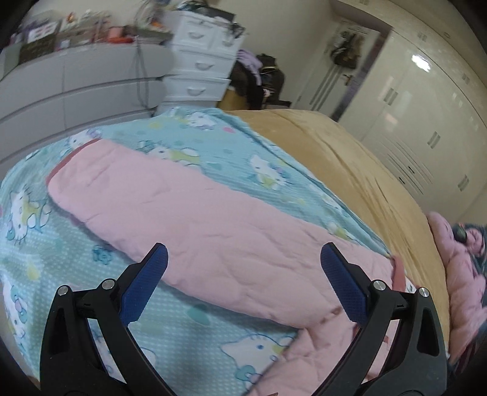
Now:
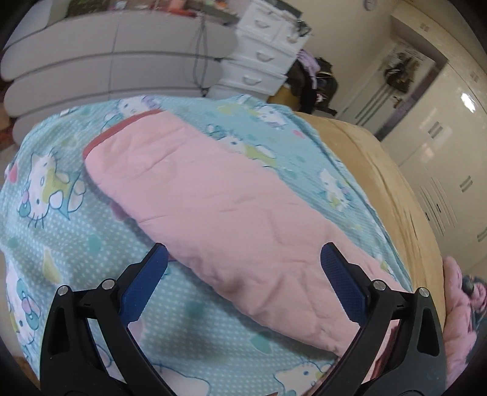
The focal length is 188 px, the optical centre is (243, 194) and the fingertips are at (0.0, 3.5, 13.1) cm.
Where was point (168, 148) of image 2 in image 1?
[102, 166]
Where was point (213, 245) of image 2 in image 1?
[141, 232]
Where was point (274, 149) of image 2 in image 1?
[199, 149]
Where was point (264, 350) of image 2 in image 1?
[203, 322]
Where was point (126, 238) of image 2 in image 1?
[80, 238]
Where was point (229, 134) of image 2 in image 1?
[157, 145]
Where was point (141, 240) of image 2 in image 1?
[91, 238]
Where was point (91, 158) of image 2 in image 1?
[51, 185]
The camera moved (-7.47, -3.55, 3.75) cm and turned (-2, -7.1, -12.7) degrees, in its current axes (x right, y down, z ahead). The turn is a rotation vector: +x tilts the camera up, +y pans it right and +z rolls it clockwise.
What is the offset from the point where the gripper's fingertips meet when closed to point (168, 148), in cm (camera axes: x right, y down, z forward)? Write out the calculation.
Same point in image 1: (102, 166)
Lens distortion: too large to triangulate
Depth ≈ 19.5 cm
Right of the camera ≈ -8.4 cm
Down from the camera ≈ -5.2 cm
Offset = (right, down, depth) - fingertips = (-8.4, -5.2, 19.5) - (0.0, 3.5, 13.1) = (-8.4, -8.7, 6.4) cm
Between the fingers? no
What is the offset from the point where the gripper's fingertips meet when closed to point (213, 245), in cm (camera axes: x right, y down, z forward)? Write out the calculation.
Same point in image 1: (141, 232)
Lens distortion: too large to triangulate
Depth ≈ 15.6 cm
Right of the camera ≈ -2.5 cm
Down from the camera ≈ 4.4 cm
Offset = (right, down, depth) - fingertips = (-2.5, 4.4, 15.6) - (0.0, 3.5, 13.1) = (-2.5, 0.9, 2.5) cm
Between the fingers? no
